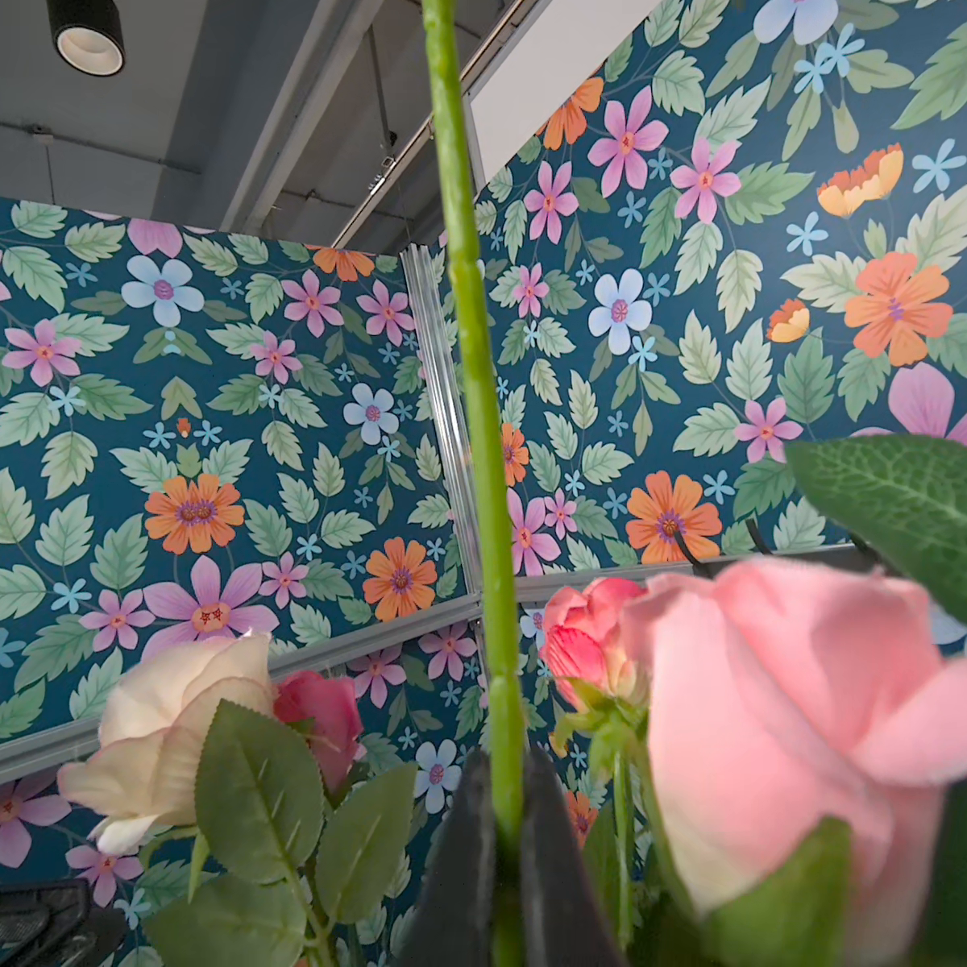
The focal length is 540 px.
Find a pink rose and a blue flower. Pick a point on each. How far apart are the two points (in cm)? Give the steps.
Pink rose: pixel (814, 713), depth ≈ 7.3 cm
Blue flower: pixel (937, 166), depth ≈ 39.7 cm
Offset across the image ≈ 37.1 cm
Depth offset = 39.7 − 7.3 = 32.4 cm
Distance = √(offset across the image² + depth offset²) = √(37.1² + 32.4²) = 49.3 cm
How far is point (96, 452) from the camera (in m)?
0.599
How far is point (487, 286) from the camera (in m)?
0.803
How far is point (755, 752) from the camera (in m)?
0.075
